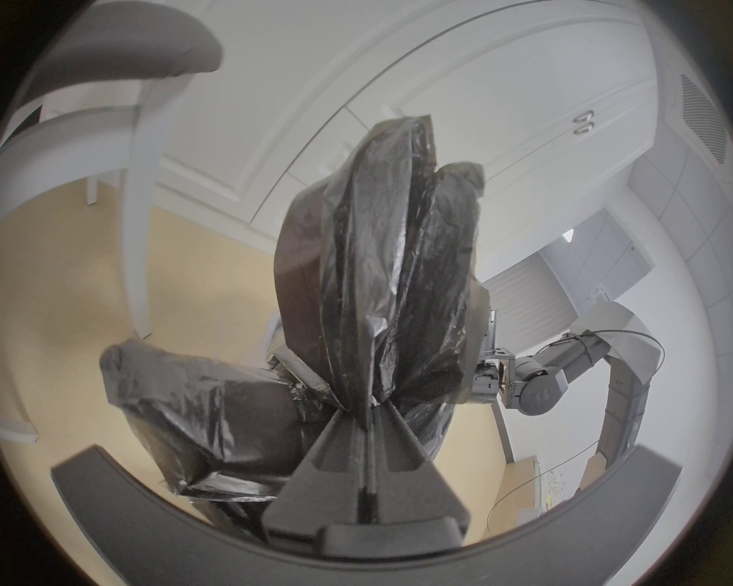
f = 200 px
Q: what depth is the point at (248, 253) at
I need it in cm. Number only.
A: 52.0
Q: what depth is the point at (212, 205) at
I need it in cm. Number only.
A: 38.4
Q: what depth is the point at (511, 192) at
I need it in cm. Number only.
A: 51.1
